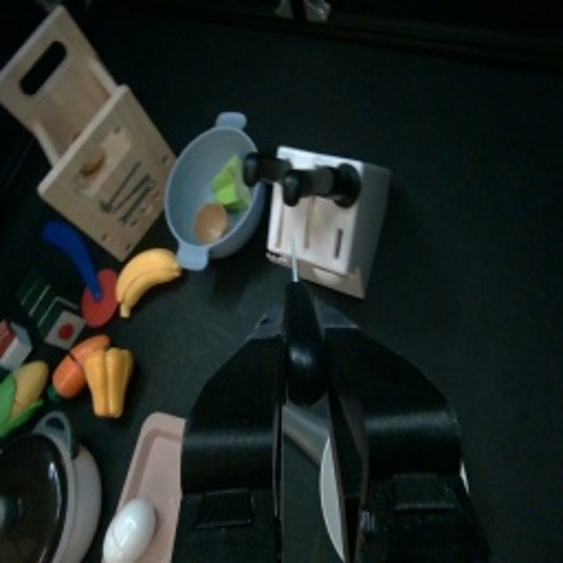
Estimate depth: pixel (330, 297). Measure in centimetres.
Maybe 37.6 centimeters.
